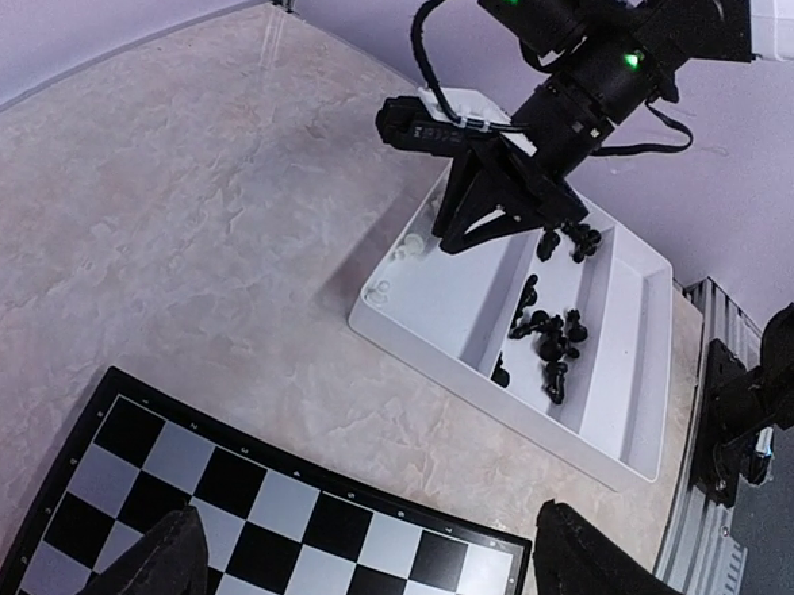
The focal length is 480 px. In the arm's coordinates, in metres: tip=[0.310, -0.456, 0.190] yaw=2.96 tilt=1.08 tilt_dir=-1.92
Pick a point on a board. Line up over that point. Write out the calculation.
Board: at (311, 545)
Spot straight below the gripper: (278, 564)
Offset right in the picture ~ 0.018 m
Offset up in the picture ~ 0.011 m
Picture right, in the arm's axes = (cos(yaw), sin(yaw)) = (cos(2.96), sin(2.96)) = (-0.984, 0.181)
Picture up, in the arm's axes = (-sin(yaw), cos(yaw)) = (-0.181, -0.984)
Move = offset right * picture right + offset up * picture up = 0.018 * (-0.984, 0.181) + 0.011 * (-0.181, -0.984) = (-0.020, -0.008) m
New position = tip + move = (0.310, -0.456) + (-0.020, -0.008) = (0.290, -0.464) m
Length of the move = sqrt((-0.020)**2 + (-0.008)**2) = 0.022 m
Lined up before moving (within 0.02 m)? 0.022 >= 0.02, so no
